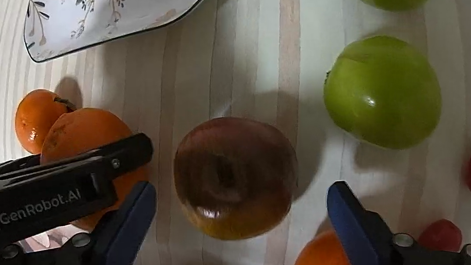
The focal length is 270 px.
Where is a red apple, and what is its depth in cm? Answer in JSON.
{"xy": [236, 177], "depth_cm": 10.8}
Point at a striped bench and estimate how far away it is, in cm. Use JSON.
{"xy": [286, 34], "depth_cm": 15.6}
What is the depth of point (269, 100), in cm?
15.8
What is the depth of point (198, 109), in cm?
17.4
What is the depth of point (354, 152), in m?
0.141
